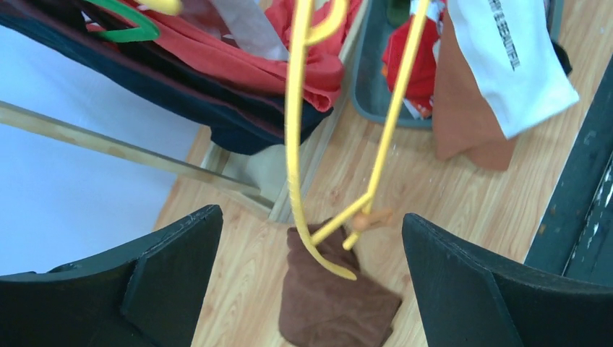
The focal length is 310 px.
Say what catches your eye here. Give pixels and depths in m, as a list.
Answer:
- dark brown cloth (333,304): 0.426 m
- white waistband (506,58): 0.283 m

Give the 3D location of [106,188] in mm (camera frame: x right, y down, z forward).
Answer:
(-438, 25, 659)

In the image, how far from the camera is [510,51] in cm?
27.8

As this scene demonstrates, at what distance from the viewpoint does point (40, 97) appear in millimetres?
532

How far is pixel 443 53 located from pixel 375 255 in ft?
0.942

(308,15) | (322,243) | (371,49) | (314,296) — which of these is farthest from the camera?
(371,49)

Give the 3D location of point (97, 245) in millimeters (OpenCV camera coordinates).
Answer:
(-474, 151, 681)

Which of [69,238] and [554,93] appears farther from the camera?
[69,238]

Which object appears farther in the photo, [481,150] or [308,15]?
[481,150]

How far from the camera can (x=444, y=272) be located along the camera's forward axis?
10.0 cm

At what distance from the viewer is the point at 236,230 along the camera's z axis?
0.620 m

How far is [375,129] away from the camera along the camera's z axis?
51.8cm

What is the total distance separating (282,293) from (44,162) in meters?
0.495

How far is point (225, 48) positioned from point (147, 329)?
28.4 cm

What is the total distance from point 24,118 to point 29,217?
377mm

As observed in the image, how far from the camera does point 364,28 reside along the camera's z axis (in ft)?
1.668

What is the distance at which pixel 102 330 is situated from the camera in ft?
0.220

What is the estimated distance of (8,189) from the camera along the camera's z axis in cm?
53.8
